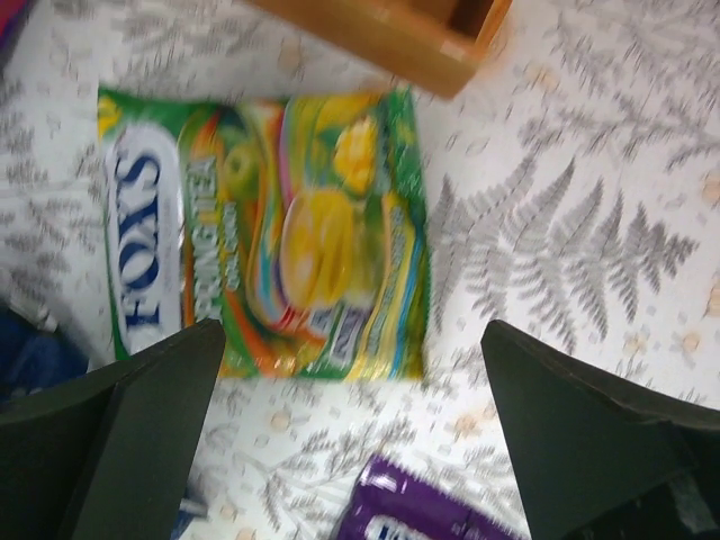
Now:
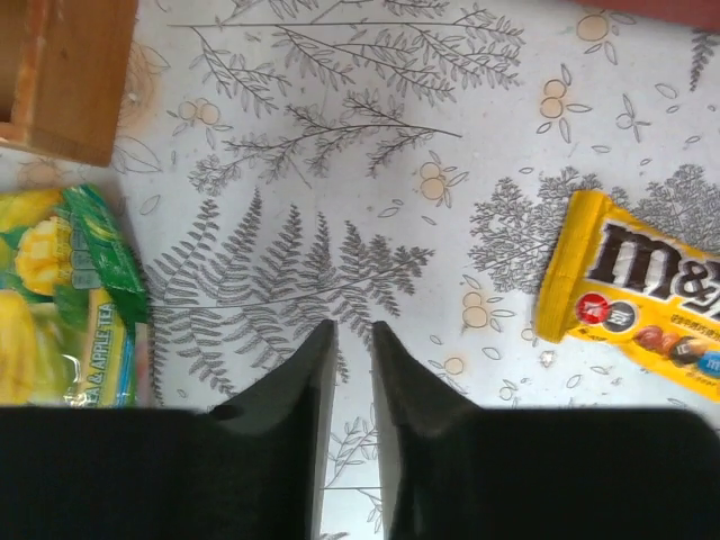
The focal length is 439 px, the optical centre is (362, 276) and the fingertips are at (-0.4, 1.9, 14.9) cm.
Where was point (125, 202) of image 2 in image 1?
[455, 139]
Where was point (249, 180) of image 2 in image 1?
[569, 148]
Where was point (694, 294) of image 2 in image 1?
out of view
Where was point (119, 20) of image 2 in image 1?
out of view
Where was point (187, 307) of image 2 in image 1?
[486, 247]
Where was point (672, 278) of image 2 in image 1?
out of view
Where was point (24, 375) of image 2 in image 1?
[339, 271]
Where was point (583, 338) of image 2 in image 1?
out of view
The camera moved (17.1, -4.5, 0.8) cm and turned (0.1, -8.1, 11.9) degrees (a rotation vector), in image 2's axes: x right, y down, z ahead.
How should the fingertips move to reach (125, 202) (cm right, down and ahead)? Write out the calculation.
Same point in image 1: (455, 139)
Lens distortion: small
Without the rotation = (455, 139) rotated by (-0.1, 8.1, -11.9) degrees = (490, 111)
Shift in x = 490 - 125 = 365 px
Pixels from centre = 490 - 362 = 128 px
Depth = (focal length × move right - pixels from centre × move ahead) / shift = (439 × 17.1 - 128 × 0.8) / 365 = (7506.9 - 102.4) / 365 = 7404.5 / 365 = 20.3 cm
Right of the camera = (x - centre x) × depth / focal length = (125 - 362) × 20.3 / 439 = -11.0 cm
Down from the camera = (y - centre y) × depth / focal length = (202 - 276) × 20.3 / 439 = -3.4 cm
Offset = (right, down, depth) - fingertips = (-11.0, -3.4, 20.3) - (-0.4, 1.9, 14.9) = (-10.6, -5.3, 5.4) cm
Between the fingers? no
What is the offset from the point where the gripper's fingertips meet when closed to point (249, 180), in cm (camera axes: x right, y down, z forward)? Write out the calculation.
Same point in image 1: (569, 148)
Lens distortion: small
Without the rotation = (569, 148) rotated by (-0.1, 8.1, -11.9) degrees = (616, 89)
Shift in x = 616 - 249 = 367 px
Pixels from centre = 616 - 362 = 254 px
Depth = (focal length × move right - pixels from centre × move ahead) / shift = (439 × 17.1 - 254 × 0.8) / 367 = (7506.9 - 203.2) / 367 = 7303.7 / 367 = 19.9 cm
Right of the camera = (x - centre x) × depth / focal length = (249 - 362) × 19.9 / 439 = -5.1 cm
Down from the camera = (y - centre y) × depth / focal length = (180 - 276) × 19.9 / 439 = -4.4 cm
Offset = (right, down, depth) - fingertips = (-5.1, -4.4, 19.9) - (-0.4, 1.9, 14.9) = (-4.7, -6.3, 5.0) cm
Between the fingers? no
